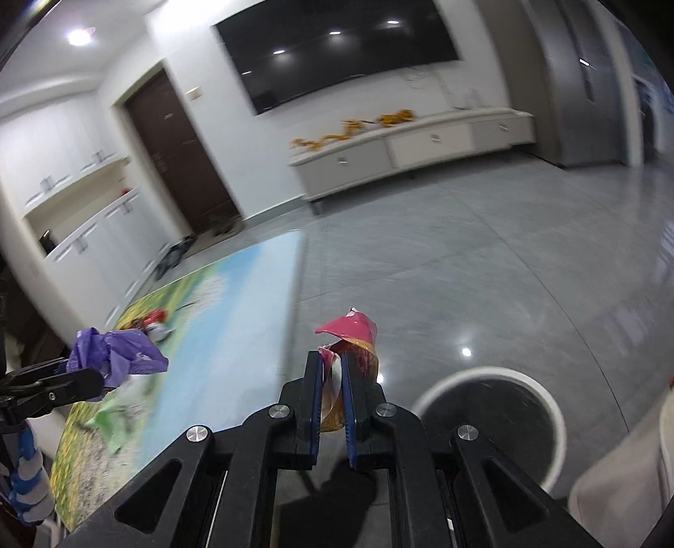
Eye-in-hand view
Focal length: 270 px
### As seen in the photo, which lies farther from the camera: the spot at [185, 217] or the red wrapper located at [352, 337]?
The spot at [185, 217]

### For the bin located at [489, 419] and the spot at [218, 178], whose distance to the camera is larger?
The spot at [218, 178]

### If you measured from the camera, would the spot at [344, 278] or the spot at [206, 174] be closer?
The spot at [344, 278]

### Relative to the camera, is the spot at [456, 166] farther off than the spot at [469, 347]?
Yes

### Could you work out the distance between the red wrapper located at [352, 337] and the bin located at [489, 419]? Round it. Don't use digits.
Forty-four centimetres

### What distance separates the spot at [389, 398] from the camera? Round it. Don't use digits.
Sixty-four centimetres

